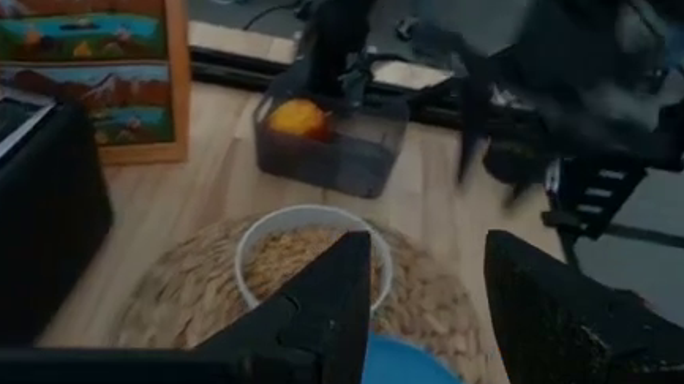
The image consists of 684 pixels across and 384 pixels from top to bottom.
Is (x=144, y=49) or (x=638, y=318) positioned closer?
(x=638, y=318)

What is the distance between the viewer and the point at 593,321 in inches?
2.56

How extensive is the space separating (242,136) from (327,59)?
6.71 inches

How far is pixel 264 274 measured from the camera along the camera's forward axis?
50.0cm

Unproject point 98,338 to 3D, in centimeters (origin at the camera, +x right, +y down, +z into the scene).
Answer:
(-22.8, 13.8, 51.0)

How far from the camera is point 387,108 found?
760 mm

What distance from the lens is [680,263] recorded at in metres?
1.91

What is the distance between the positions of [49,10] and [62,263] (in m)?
0.25

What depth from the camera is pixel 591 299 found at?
72mm

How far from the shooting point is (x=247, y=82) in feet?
2.78

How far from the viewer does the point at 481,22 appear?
322.2cm

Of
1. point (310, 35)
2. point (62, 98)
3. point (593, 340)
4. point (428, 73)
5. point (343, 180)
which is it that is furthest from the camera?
point (428, 73)

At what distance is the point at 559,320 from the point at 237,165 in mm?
669

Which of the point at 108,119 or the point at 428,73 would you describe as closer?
the point at 108,119

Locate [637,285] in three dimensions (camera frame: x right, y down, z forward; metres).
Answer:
(1.086, 0.344, 1.795)

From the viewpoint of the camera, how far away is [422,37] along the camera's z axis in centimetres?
33.5

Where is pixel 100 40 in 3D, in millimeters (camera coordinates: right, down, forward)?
(-255, -161, 558)

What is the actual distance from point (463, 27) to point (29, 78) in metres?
2.94

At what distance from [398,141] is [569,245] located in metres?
0.28

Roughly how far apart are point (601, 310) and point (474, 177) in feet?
2.38

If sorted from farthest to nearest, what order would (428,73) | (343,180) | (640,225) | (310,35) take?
(640,225)
(428,73)
(310,35)
(343,180)

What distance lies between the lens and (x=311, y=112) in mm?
690

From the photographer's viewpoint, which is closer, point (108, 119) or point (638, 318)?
point (638, 318)
